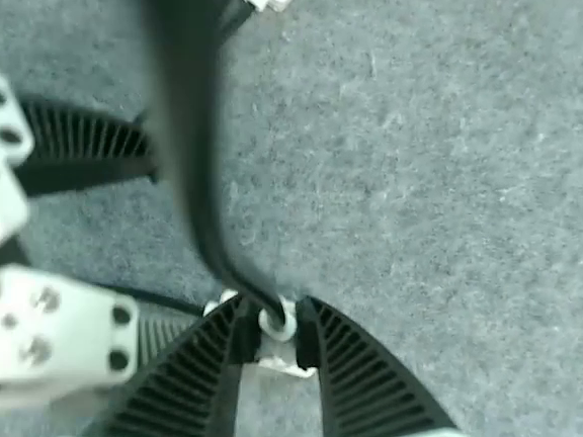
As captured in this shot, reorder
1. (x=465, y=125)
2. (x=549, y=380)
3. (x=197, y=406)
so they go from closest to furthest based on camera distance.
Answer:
1. (x=197, y=406)
2. (x=549, y=380)
3. (x=465, y=125)

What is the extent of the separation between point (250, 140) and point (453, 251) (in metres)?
0.11

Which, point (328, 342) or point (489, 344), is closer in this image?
point (328, 342)

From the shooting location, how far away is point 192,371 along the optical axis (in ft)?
0.31

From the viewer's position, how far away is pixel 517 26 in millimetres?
224

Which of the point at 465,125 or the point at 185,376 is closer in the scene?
the point at 185,376

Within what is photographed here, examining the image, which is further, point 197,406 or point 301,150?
point 301,150

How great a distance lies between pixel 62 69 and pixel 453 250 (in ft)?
0.73

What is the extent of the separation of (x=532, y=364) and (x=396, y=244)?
80mm

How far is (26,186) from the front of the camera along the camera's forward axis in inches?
5.05

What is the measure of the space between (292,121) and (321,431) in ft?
0.48

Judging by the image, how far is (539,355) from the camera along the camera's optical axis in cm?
20.0

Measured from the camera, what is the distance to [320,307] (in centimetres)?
12.2

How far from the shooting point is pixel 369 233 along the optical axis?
21.7 cm

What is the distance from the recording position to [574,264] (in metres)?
0.20

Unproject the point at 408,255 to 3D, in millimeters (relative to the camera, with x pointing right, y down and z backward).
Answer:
(55, 18, -214)

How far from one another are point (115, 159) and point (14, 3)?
7.15 inches

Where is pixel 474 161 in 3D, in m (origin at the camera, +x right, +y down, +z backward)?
(0.088, -0.028, -0.217)

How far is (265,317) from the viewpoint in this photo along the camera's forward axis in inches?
4.81

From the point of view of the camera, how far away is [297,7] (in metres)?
0.24

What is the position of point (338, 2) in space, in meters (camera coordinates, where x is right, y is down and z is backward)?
(0.024, -0.112, -0.238)

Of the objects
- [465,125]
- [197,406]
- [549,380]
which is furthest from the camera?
[465,125]

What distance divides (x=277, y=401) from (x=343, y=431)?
0.448 ft
